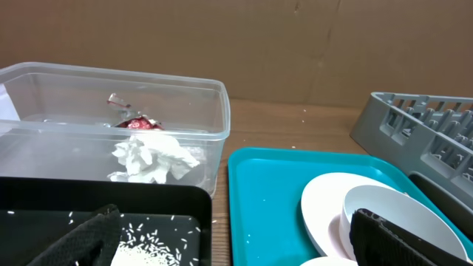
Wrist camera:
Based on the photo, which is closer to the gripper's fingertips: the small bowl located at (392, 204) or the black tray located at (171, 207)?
The black tray.
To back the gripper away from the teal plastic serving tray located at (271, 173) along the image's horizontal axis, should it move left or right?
Left.
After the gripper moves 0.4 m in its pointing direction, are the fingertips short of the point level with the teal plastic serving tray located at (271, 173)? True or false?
False.
